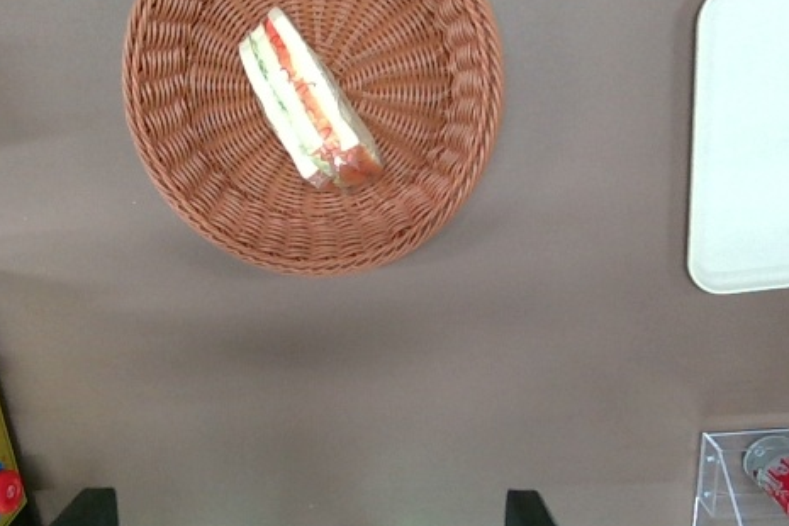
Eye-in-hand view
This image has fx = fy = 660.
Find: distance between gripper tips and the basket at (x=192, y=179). 434 mm
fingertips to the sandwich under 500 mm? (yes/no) yes
